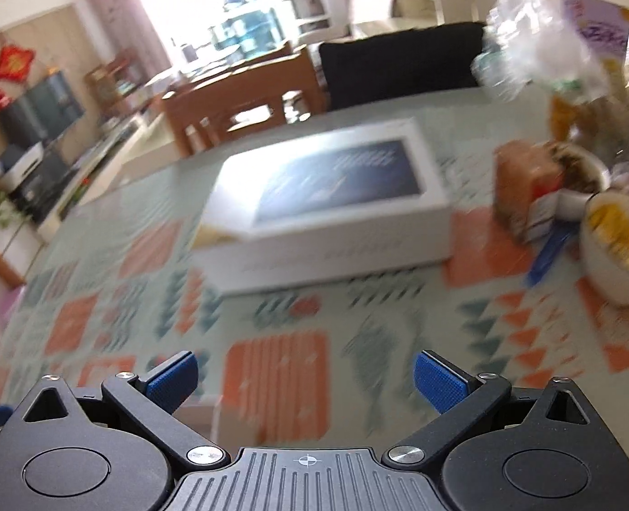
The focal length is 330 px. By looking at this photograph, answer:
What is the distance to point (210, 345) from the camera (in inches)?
12.79

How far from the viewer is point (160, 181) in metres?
0.635

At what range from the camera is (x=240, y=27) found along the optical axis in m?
3.472

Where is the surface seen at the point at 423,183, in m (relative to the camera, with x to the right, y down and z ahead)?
(0.099, -0.066, 0.294)

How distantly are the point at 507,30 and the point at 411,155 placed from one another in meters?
0.232

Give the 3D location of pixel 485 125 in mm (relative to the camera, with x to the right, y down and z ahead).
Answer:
(271, -211, 465)

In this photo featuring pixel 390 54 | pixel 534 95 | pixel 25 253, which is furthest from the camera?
pixel 25 253

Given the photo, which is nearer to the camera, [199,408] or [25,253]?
[199,408]

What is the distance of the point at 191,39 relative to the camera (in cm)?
347.7

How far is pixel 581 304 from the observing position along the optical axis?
0.238 meters

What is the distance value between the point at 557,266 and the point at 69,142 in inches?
146.08

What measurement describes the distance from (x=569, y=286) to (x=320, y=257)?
244mm

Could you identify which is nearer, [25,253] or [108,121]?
[25,253]

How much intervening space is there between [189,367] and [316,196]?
23.3 cm

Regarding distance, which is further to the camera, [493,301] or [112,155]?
[112,155]

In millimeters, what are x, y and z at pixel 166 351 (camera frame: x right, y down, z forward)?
(-161, 103, 335)

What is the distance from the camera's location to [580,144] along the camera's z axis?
30.5 centimetres

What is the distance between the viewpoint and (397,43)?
1.999 feet

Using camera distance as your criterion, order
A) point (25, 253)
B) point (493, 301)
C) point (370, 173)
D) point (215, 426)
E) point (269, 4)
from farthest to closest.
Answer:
point (269, 4)
point (25, 253)
point (370, 173)
point (493, 301)
point (215, 426)

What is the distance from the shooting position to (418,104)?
22.03 inches

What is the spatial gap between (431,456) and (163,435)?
0.178 feet

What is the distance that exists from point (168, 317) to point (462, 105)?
57.5 cm

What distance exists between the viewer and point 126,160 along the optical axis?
208.7 centimetres
